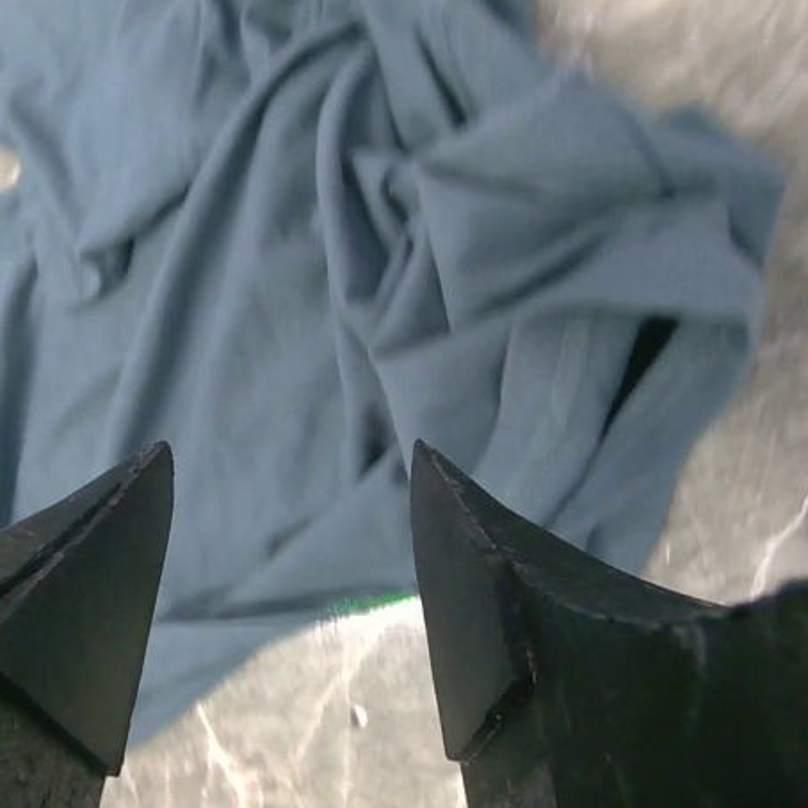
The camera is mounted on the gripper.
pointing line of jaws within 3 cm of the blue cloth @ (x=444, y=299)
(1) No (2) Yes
(1) No

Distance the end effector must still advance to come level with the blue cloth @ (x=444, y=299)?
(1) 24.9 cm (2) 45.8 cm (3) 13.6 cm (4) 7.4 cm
(4) 7.4 cm

